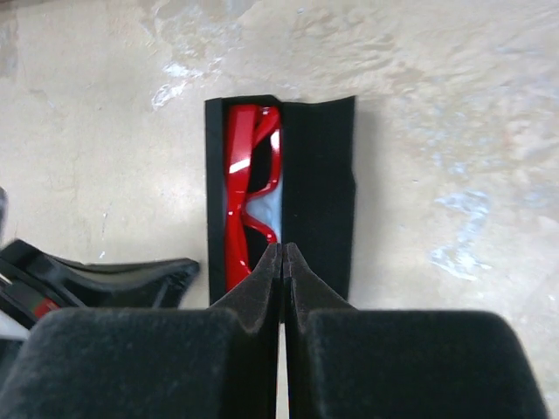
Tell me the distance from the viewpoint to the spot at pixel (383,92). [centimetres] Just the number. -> 22.6
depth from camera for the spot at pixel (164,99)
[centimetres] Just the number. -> 27.0
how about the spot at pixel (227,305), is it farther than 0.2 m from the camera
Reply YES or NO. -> NO
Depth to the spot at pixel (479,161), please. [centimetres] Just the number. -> 21.5
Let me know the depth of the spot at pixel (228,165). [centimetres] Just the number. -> 22.7
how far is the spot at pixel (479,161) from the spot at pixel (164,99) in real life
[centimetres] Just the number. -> 23.3
